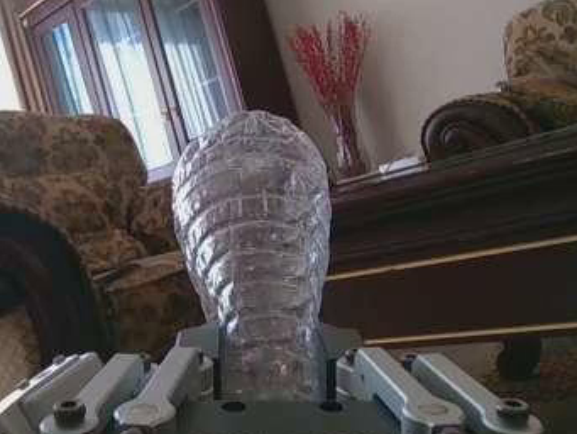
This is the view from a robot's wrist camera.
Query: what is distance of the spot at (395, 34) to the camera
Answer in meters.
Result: around 2.970 meters
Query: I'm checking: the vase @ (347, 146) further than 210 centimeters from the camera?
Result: yes
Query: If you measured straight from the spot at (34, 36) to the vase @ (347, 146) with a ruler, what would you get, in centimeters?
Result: around 210.8 centimeters
